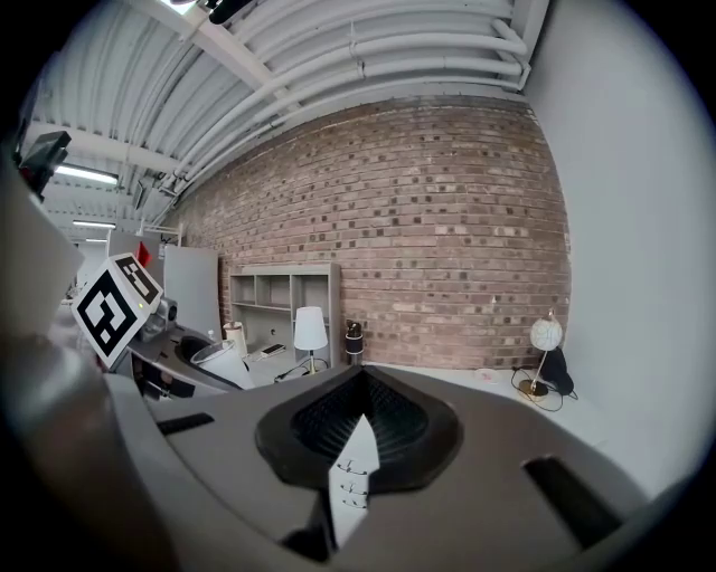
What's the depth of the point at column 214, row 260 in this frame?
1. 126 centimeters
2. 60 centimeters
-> 1.
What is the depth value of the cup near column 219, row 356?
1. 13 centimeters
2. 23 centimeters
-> 1.
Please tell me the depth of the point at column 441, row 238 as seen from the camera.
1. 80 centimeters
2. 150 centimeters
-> 1.
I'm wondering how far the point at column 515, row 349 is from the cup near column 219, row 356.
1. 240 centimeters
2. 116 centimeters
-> 2.
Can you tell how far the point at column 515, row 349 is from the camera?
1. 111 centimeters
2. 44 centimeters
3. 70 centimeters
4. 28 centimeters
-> 3.
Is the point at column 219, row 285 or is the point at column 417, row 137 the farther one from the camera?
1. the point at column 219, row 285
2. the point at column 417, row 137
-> 1.
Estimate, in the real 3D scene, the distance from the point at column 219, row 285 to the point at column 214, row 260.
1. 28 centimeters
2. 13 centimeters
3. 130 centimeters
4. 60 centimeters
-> 1.
